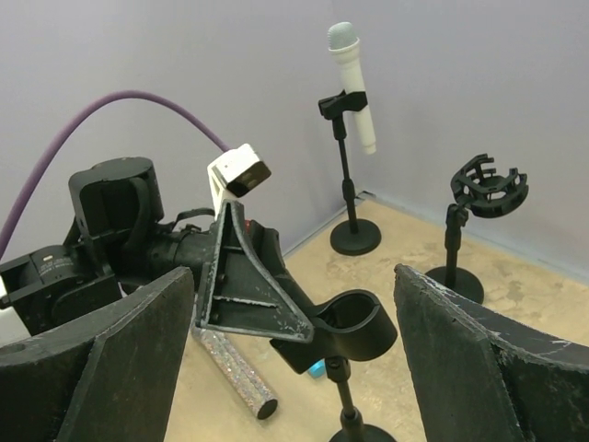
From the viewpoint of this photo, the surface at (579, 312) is 62 cm away.
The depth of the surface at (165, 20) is 61 cm.
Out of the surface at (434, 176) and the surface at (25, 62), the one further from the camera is the surface at (434, 176).
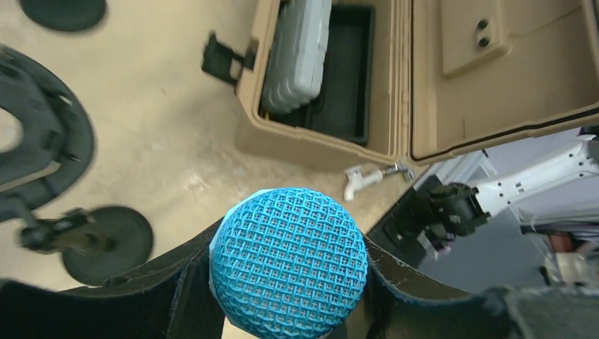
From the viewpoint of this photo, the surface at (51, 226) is 18 cm away.
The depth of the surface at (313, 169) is 58 cm.
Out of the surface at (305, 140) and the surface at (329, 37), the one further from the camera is the surface at (329, 37).
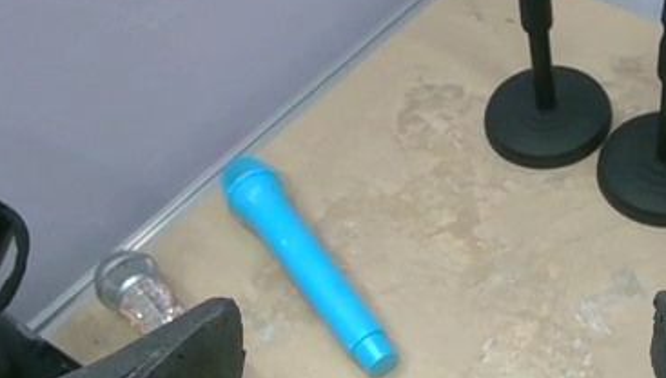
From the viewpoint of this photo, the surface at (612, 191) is 59 cm away.
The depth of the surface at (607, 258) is 57 cm.
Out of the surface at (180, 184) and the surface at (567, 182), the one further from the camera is the surface at (180, 184).
